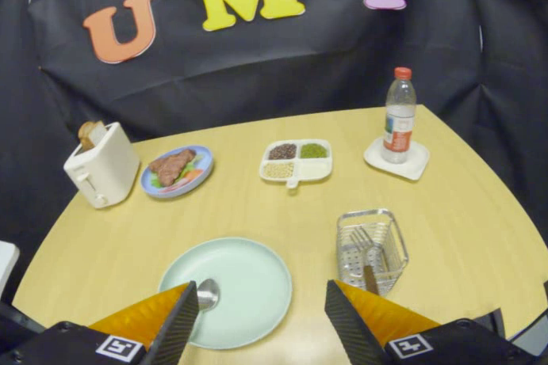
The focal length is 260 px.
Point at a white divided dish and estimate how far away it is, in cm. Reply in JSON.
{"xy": [296, 161], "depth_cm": 55.1}
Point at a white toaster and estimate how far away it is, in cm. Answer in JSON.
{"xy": [102, 165], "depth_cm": 48.7}
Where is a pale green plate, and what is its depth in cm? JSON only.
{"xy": [244, 282], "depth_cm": 33.7}
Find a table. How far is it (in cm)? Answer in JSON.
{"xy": [466, 234], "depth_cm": 31.4}
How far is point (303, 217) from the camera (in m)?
0.43
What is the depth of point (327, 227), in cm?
40.4
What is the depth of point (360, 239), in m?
0.34
